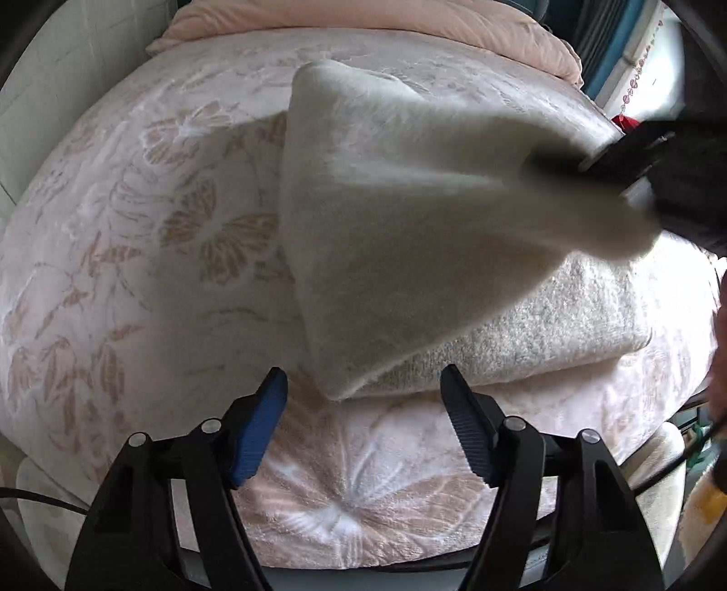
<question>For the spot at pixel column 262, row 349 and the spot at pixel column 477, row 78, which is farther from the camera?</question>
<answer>The spot at pixel column 477, row 78.</answer>
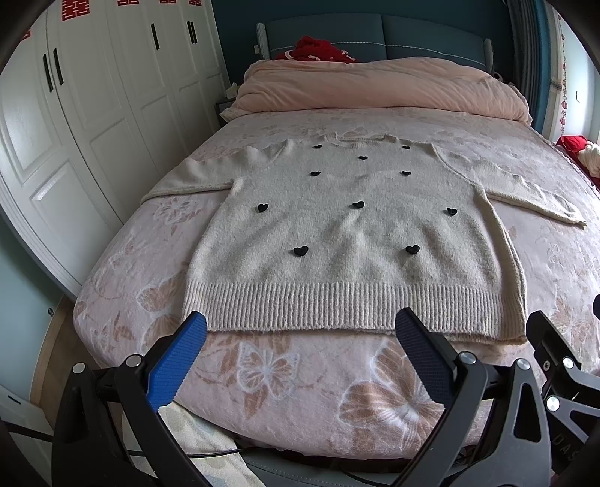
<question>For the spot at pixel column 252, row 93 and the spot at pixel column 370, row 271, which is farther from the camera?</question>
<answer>The spot at pixel column 252, row 93.</answer>
